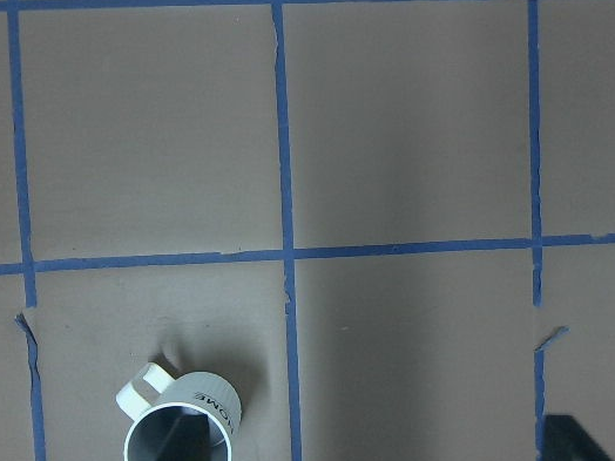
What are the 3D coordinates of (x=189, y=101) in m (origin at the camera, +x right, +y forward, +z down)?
(-0.110, 0.513, -0.120)

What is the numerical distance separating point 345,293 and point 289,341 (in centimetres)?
7.1

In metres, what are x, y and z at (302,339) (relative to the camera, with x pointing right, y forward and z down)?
(-0.005, 0.523, 0.105)

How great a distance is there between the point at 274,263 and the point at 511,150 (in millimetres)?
253

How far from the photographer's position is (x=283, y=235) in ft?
1.702

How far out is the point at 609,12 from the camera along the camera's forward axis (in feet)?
1.690

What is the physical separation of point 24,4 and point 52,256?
0.232m

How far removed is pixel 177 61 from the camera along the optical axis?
51.1 cm

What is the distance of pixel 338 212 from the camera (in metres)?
0.519

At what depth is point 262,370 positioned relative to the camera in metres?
0.524

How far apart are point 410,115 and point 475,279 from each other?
171mm

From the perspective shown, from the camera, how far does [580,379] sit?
52.8 cm

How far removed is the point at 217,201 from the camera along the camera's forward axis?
1.695 feet

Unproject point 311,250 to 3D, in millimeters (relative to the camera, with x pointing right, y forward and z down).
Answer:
(4, 520, 19)

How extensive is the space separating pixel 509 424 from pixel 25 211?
50.6 cm

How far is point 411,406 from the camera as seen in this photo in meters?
0.527

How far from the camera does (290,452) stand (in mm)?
527

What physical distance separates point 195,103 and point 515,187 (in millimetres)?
315
